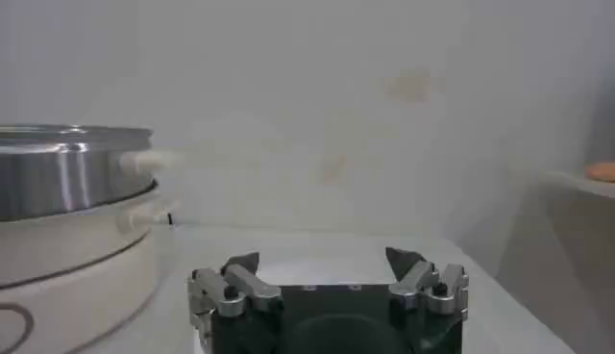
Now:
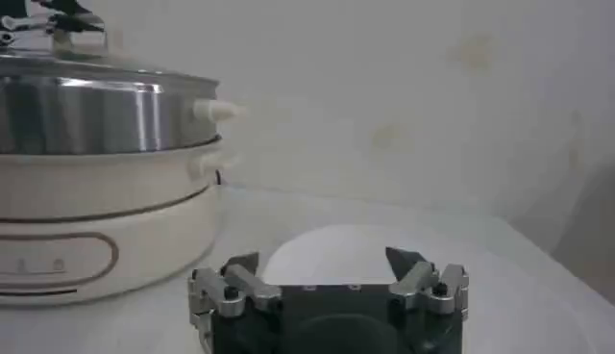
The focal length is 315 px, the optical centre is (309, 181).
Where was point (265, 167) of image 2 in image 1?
[217, 205]
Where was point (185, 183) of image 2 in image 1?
[115, 237]
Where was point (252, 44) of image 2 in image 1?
[199, 85]
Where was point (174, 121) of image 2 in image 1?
[102, 177]
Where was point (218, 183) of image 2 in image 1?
[169, 222]
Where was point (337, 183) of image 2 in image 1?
[290, 217]
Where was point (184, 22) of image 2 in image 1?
[131, 64]
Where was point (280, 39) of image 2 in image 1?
[227, 81]
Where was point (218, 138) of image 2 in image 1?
[155, 184]
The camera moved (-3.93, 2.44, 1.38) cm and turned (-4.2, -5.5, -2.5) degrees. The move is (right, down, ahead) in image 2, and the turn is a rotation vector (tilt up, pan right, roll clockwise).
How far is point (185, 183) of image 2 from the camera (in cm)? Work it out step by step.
Same point in image 1: (115, 237)
Lens distortion: small
Corrected for the turn = (115, 237) rotated by (4.2, 5.5, 2.5) degrees = (154, 204)
Parallax in x = 154 − 185 = -31 px
Pixels from centre = 154 − 309 = -155 px
Depth = (focal length × move right − pixels from centre × move ahead) / parallax = (315 × (-3.93) − (-155) × 1.38) / (-31) = (-1237.95 − (-213.9)) / (-31) = -1024.05 / (-31) = 33.0 cm
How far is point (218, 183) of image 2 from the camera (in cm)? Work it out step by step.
Same point in image 1: (169, 222)
Lens distortion: small
Corrected for the turn = (169, 222) rotated by (4.2, 5.5, 2.5) degrees = (203, 192)
Parallax in x = 203 − 218 = -15 px
Pixels from centre = 203 − 309 = -106 px
Depth = (focal length × move right − pixels from centre × move ahead) / parallax = (315 × (-3.93) − (-106) × 1.38) / (-15) = (-1237.95 − (-146.28)) / (-15) = -1091.67 / (-15) = 72.8 cm
